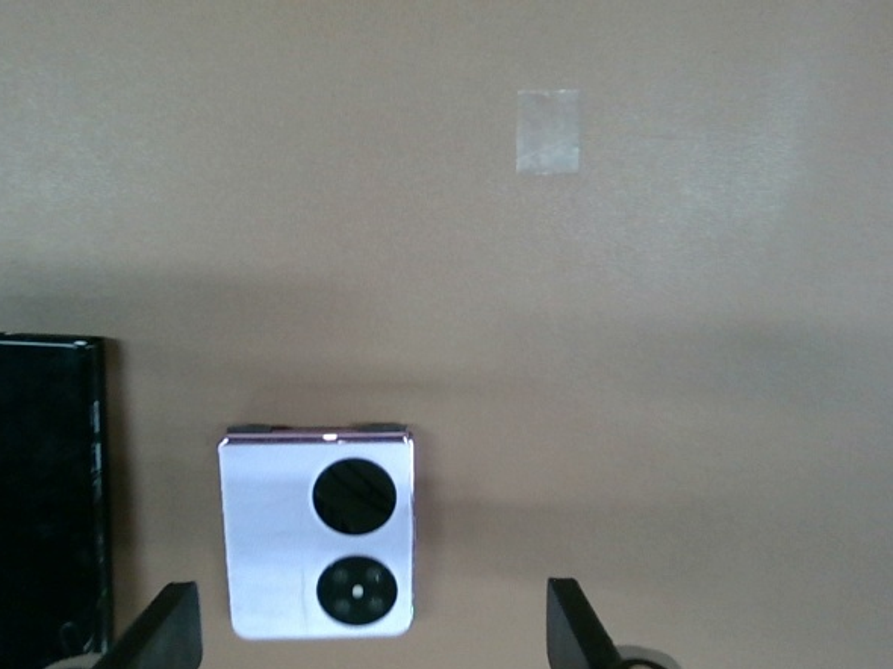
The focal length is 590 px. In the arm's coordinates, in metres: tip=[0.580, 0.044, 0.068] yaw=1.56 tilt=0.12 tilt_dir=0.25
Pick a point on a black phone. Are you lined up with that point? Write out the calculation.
Black phone: at (17, 472)
Spot straight below the gripper: (381, 496)
Gap right in the picture ≈ -0.139 m
Gap up in the picture ≈ 0.012 m
Picture right, in the arm's axes = (cos(yaw), sin(yaw)) = (cos(1.56), sin(1.56)) = (0.011, 1.000)
Picture up, in the arm's axes = (-sin(yaw), cos(yaw)) = (-1.000, 0.011)
Move = gap right × picture right + gap up × picture up = -0.139 × (0.011, 1.000) + 0.012 × (-1.000, 0.011) = (-0.014, -0.139) m
Target = tip + move = (0.580, 0.044) + (-0.014, -0.139) = (0.566, -0.095) m
Length of the move = √((-0.014)² + (-0.139)²) = 0.140 m
Lined up (within 0.02 m)? 0.140 ≥ 0.02, so no
